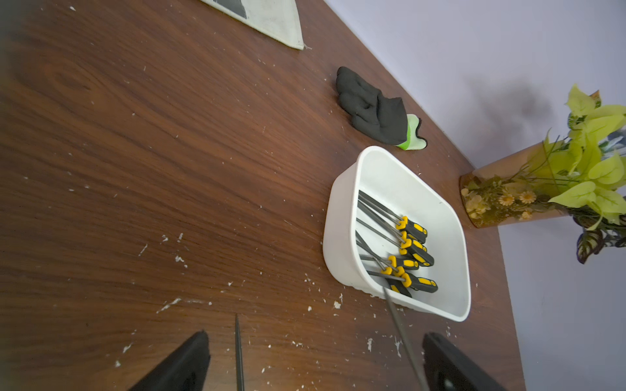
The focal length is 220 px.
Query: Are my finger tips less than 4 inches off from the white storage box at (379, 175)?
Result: nope
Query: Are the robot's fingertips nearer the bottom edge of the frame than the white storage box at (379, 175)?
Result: yep
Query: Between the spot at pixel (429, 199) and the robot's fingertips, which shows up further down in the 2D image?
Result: the robot's fingertips
